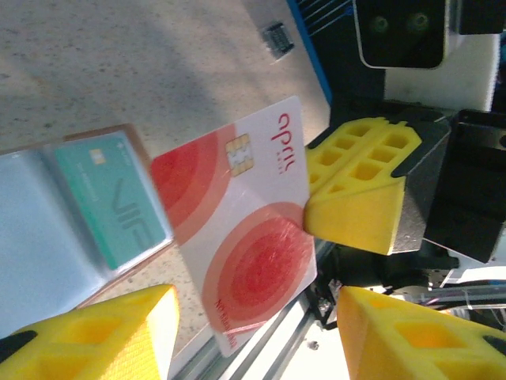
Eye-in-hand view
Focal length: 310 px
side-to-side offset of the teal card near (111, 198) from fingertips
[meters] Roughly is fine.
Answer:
left by 0.10 metres
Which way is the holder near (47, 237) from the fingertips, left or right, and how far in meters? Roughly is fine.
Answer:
left by 0.12 metres
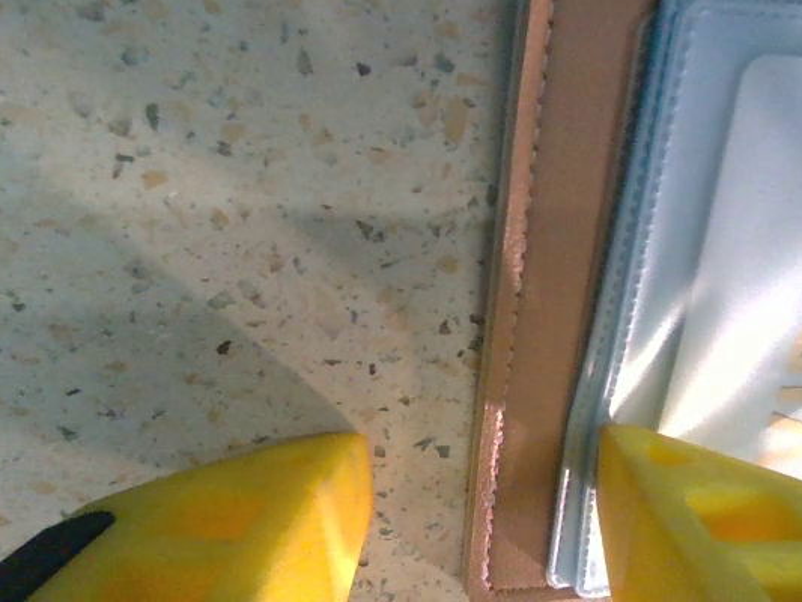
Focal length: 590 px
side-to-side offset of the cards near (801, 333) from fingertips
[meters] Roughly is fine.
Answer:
right by 0.05 metres
